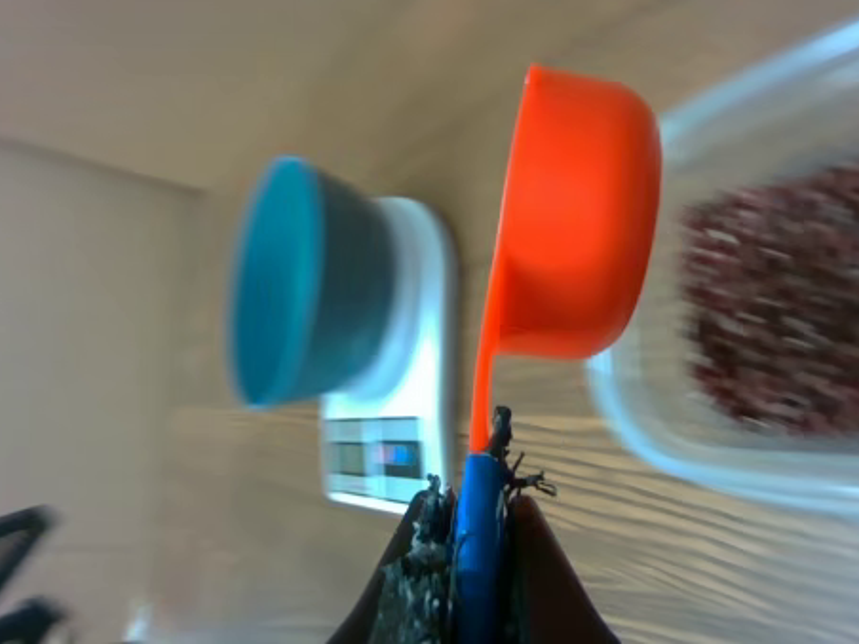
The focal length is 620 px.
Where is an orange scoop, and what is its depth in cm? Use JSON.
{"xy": [582, 185], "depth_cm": 11.2}
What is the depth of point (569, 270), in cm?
11.2
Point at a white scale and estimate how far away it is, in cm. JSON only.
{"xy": [388, 434], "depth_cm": 41.5}
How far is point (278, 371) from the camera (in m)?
0.445
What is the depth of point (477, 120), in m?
0.422
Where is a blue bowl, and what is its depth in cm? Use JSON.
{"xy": [316, 255], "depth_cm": 34.1}
